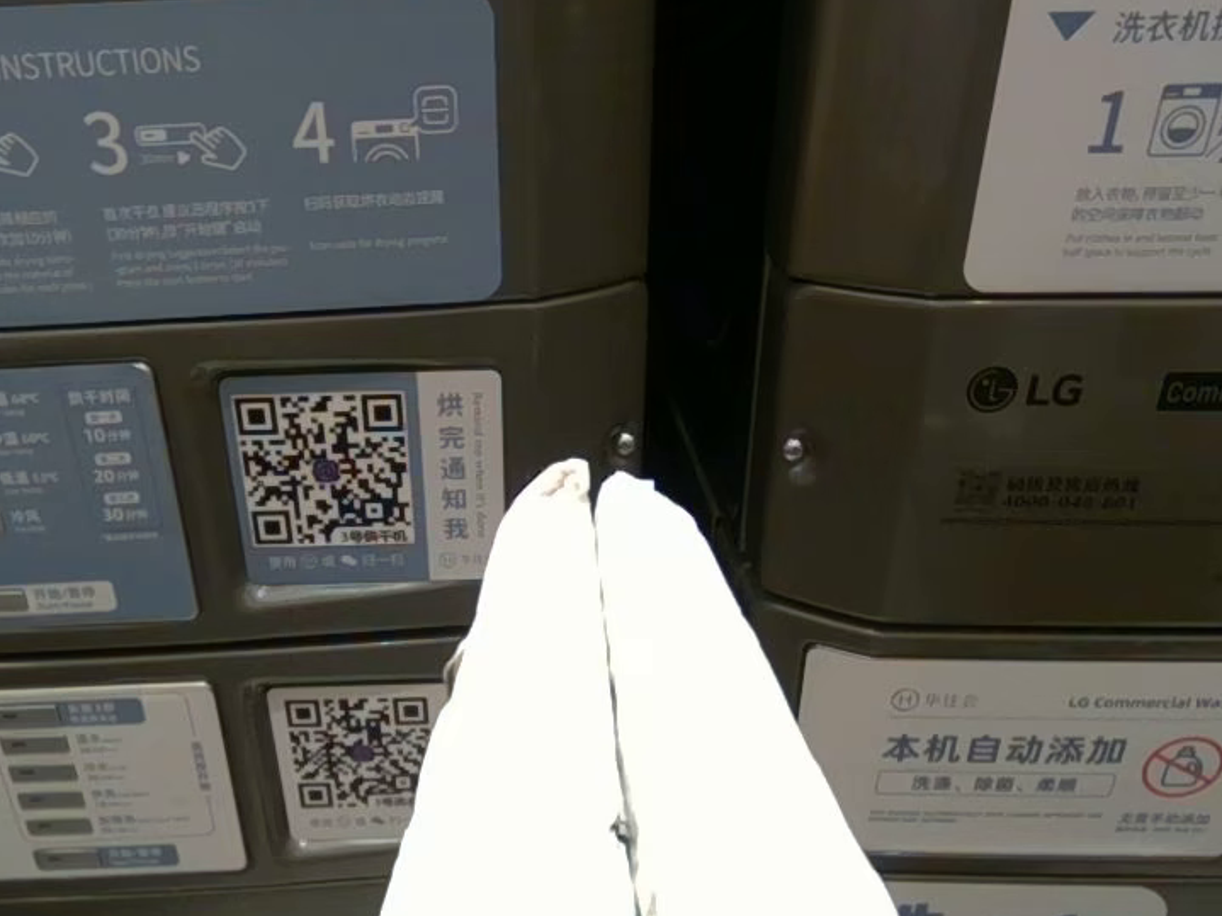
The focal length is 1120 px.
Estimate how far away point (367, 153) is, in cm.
35.5
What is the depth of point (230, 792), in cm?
48.5
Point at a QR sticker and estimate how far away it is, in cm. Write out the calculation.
Location: (328, 468)
Opposite edges: (234, 487), (502, 475)
Span in the image = √((502 - 234)² + (487 - 475)²) = 268 px
Real span ≈ 10.0 cm
Depth = focal length · real span / span in the image = 1120 · 10.0 / 268 = 41.8 cm
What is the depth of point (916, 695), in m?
0.457
